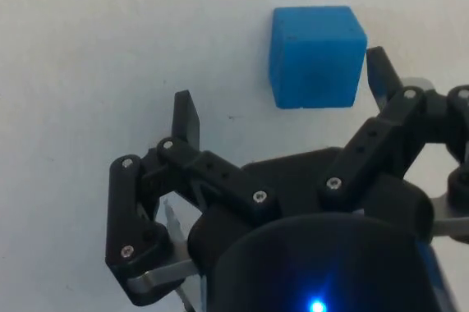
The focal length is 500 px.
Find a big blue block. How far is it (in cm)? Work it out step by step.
Position in the image: (317, 57)
Edge pixels: (317, 6), (317, 107)
Apparent span = 107 - 6 = 101 px
Physical span ~ 6.3 cm
Distance from the camera = focal length * physical span / apparent span = 500 * 6.3 / 101 = 31.2 cm
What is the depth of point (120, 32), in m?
0.333
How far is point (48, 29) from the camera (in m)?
0.332
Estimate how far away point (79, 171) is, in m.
0.404
